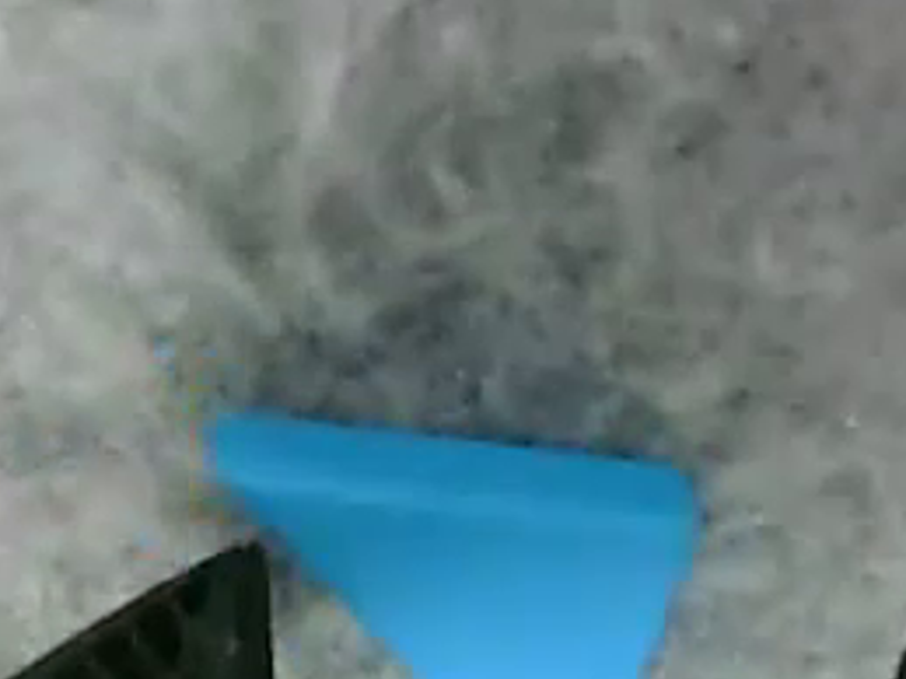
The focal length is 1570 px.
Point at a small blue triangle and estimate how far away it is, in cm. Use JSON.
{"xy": [491, 575], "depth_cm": 11.6}
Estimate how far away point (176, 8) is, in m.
0.10
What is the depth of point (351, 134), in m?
0.10
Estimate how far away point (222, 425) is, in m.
0.11
